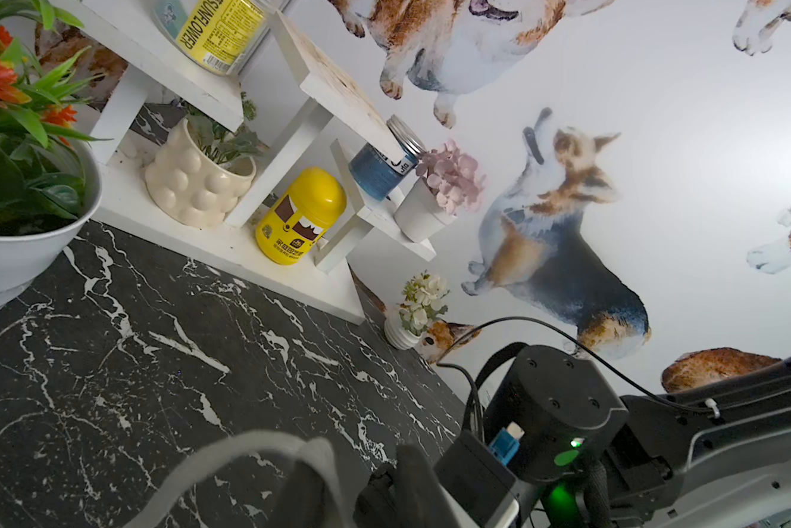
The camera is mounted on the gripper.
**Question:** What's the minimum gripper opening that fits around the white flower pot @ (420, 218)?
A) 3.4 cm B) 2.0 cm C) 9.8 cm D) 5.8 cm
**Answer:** D)

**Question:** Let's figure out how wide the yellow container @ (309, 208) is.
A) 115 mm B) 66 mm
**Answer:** B)

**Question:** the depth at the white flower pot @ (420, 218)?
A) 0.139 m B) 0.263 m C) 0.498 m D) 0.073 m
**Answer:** C)

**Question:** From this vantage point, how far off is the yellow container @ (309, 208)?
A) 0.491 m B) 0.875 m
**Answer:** A)

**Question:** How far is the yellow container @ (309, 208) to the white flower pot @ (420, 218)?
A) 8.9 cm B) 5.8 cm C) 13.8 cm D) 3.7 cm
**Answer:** C)

